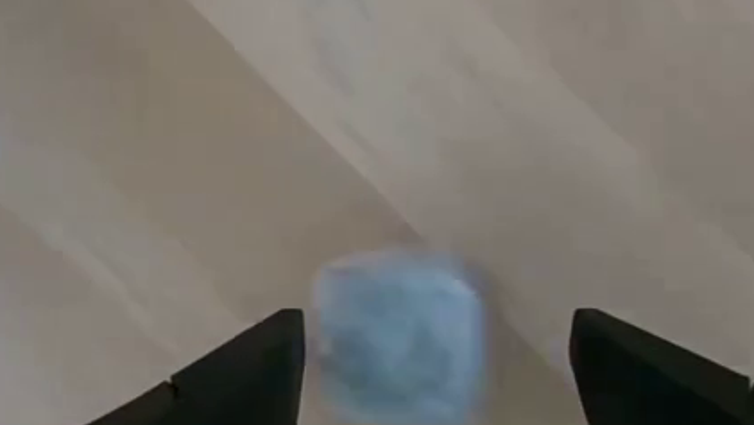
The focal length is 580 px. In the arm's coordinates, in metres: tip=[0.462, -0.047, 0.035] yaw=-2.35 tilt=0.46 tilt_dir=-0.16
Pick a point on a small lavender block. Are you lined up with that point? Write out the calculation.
Small lavender block: pixel (400, 343)
Spot straight below the gripper: (455, 317)
Error right in the picture ≈ -0.012 m
Error up in the picture ≈ -0.006 m
Picture right, in the arm's axes = (cos(yaw), sin(yaw)) = (cos(-2.35), sin(-2.35)) = (-0.703, -0.711)
Picture up, in the arm's axes = (-sin(yaw), cos(yaw)) = (0.711, -0.703)
Move = error right · picture right + error up · picture up = -0.012 · (-0.703, -0.711) + (-0.006) · (0.711, -0.703) = (0.004, 0.013) m
Target = tip + move = (0.462, -0.047) + (0.004, 0.013) = (0.466, -0.034) m
Distance to move = √(0.004² + 0.013²) = 0.014 m
Lined up (within 0.02 m)? 0.014 < 0.02, so yes
